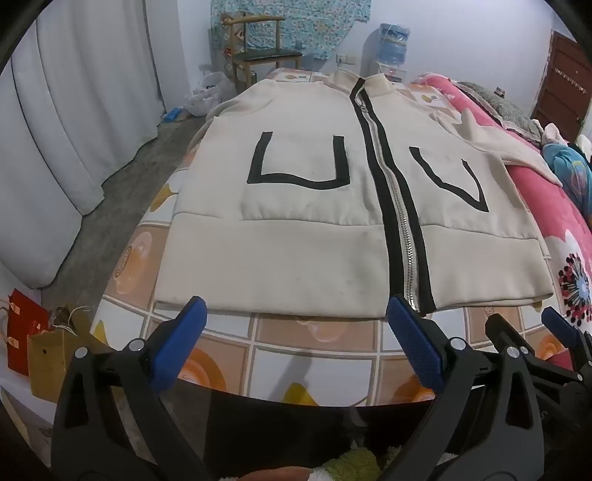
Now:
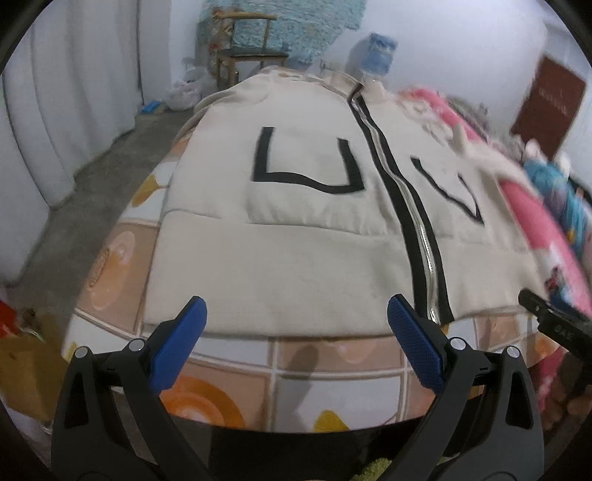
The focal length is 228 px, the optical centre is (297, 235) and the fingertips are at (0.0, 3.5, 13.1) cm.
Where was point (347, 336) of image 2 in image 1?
[319, 317]
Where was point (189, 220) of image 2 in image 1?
[192, 220]
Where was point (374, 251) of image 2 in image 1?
[352, 240]
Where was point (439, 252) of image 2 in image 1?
[423, 241]
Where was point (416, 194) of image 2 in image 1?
[405, 184]
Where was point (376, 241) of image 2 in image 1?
[355, 231]
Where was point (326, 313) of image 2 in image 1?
[301, 297]
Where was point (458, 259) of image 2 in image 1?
[447, 248]
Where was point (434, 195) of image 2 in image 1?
[427, 184]
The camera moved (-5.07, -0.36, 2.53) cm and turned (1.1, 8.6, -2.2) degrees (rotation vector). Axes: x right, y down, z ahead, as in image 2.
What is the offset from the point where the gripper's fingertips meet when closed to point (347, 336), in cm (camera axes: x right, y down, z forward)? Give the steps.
In image 1: (319, 317)
Lens distortion: small
Corrected for the turn = (319, 317) rotated by (-1.1, -8.6, 2.2) degrees = (281, 322)
Shift in x = 281 - 347 = -66 px
Pixels from centre = 281 - 297 = -16 px
Depth = (focal length · move right - pixels from centre · move ahead) / shift = (228 · (-5.07) - (-16) · 2.53) / (-66) = (-1155.96 - (-40.48)) / (-66) = -1115.48 / (-66) = 16.9 cm
Right of the camera ≈ 4.1 cm
Down from the camera ≈ 8.3 cm
From the fingertips = (right, down, depth) - fingertips = (4.1, 8.3, 16.9) - (0.0, 3.5, 13.1) = (4.1, 4.8, 3.8) cm
Between the fingers? no
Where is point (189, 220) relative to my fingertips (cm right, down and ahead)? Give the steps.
In image 1: (192, 220)
Lens distortion: small
Corrected for the turn = (192, 220) rotated by (-1.1, -8.6, 2.2) degrees = (148, 218)
Shift in x = 148 - 189 = -41 px
Pixels from centre = 148 - 297 = -149 px
Depth = (focal length · move right - pixels from centre · move ahead) / shift = (228 · (-5.07) - (-149) · 2.53) / (-41) = (-1155.96 - (-376.97)) / (-41) = -778.99 / (-41) = 19.0 cm
Right of the camera ≈ -9.8 cm
Down from the camera ≈ -1.4 cm
From the fingertips = (right, down, depth) - fingertips = (-9.8, -1.4, 19.0) - (0.0, 3.5, 13.1) = (-9.8, -4.9, 5.9) cm
Between the fingers? no
